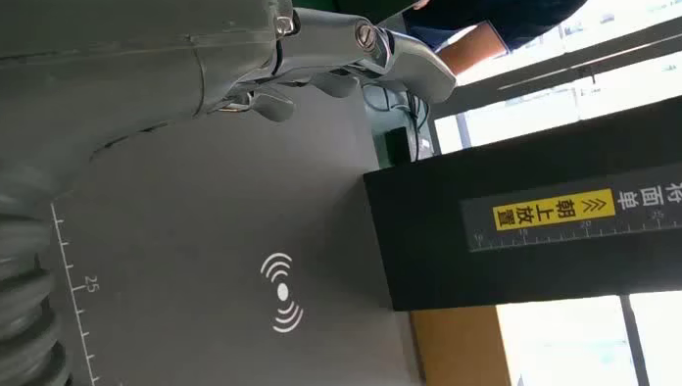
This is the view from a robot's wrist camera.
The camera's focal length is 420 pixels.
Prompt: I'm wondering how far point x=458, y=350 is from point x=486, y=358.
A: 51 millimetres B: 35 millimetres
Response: B

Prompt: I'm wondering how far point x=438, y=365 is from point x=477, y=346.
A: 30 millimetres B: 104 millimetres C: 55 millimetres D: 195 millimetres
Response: C

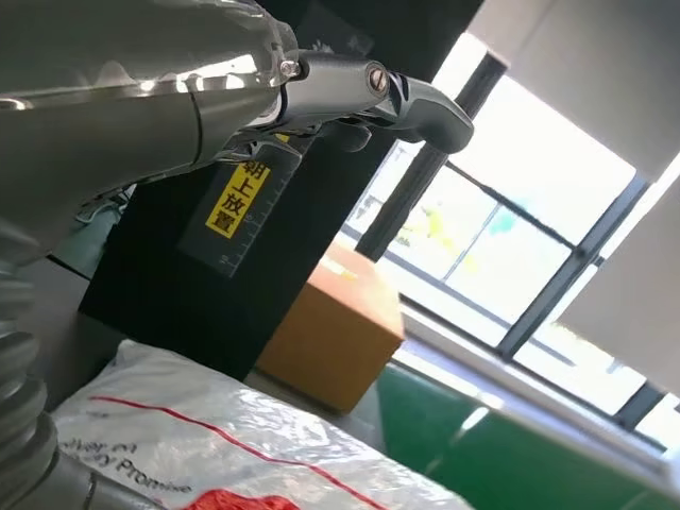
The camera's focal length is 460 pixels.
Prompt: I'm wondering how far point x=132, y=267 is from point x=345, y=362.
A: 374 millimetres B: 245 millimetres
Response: B

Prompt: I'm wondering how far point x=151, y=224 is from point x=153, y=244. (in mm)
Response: 17 millimetres

